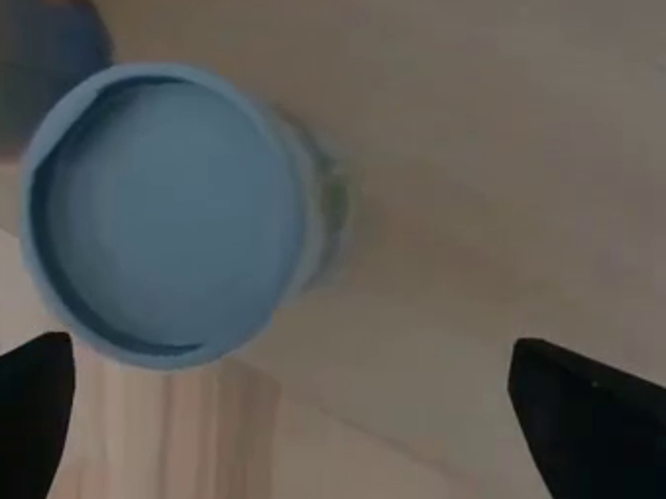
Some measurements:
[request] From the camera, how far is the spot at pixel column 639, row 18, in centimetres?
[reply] 19.4 cm
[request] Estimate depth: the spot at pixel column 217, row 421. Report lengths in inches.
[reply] 10.5 in
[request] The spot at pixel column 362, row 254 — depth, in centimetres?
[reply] 21.0 cm
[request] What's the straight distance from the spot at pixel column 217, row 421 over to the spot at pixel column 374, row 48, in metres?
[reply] 0.163 m
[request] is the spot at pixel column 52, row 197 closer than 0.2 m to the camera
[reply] yes
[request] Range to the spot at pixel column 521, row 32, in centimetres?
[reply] 19.8 cm
